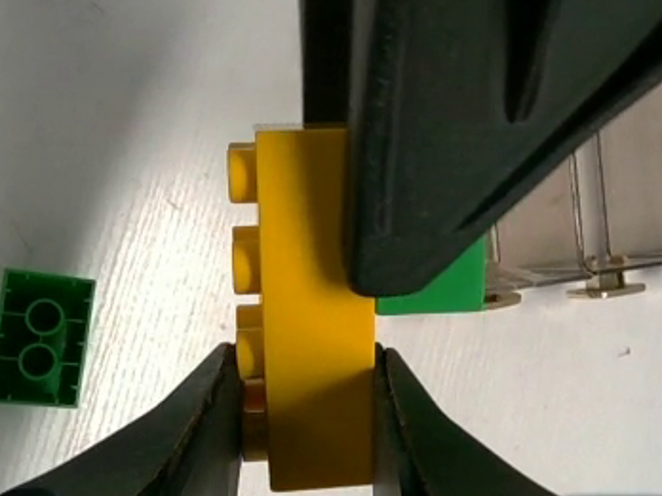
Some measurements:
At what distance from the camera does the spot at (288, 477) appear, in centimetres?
around 12.7 centimetres
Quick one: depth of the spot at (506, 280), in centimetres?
around 32.8 centimetres
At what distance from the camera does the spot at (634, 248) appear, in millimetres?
around 427 millimetres
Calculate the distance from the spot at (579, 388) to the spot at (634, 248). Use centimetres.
around 8.9 centimetres
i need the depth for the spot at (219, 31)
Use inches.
around 12.8 inches
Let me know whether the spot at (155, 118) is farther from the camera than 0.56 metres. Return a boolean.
false
